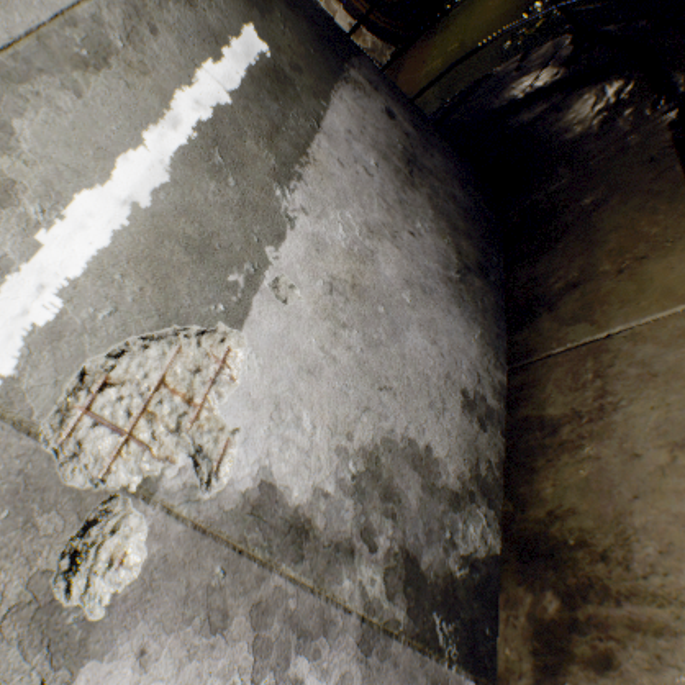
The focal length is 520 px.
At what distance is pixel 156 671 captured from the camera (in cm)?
119

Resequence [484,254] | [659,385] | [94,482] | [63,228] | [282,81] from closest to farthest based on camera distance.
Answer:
[94,482]
[63,228]
[659,385]
[282,81]
[484,254]

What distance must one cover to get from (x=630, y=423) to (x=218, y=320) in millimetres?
1462

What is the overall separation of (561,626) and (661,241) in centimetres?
153

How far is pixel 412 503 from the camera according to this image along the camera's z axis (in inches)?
73.2

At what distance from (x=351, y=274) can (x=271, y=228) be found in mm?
385

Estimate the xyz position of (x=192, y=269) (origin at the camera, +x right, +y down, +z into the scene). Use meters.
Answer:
(-0.46, -0.23, 1.54)

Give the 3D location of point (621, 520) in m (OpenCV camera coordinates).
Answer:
(0.87, 0.54, 1.81)

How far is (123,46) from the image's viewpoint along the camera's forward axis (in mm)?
1564

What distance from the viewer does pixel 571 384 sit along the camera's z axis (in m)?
2.23

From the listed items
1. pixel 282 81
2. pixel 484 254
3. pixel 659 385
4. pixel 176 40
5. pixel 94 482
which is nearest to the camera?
pixel 94 482

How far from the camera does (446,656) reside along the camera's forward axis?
5.73 feet

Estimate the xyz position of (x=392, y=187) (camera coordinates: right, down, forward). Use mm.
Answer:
(240, -769, 2519)

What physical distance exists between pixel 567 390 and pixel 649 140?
4.72ft

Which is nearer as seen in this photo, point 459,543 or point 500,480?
point 459,543

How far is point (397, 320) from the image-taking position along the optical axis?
214 cm

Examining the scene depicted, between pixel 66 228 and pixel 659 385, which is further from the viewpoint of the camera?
pixel 659 385

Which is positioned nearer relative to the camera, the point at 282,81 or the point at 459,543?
the point at 459,543

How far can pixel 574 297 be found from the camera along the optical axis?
247cm

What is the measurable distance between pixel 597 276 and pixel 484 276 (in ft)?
1.79

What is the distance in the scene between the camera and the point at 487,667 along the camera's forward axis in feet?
6.05

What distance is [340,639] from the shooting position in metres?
1.52

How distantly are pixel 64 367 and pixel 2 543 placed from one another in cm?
37
